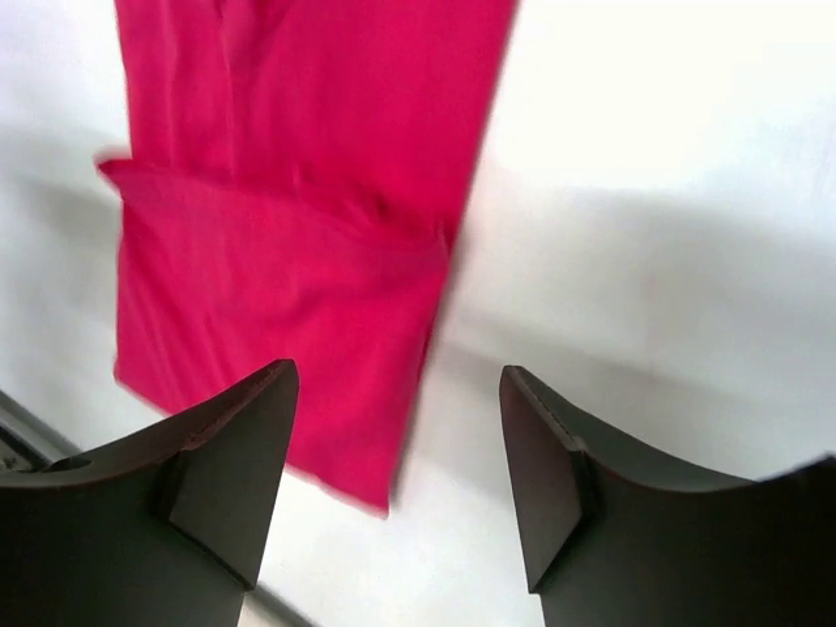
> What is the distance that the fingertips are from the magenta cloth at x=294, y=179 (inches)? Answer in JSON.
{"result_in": 5.4}
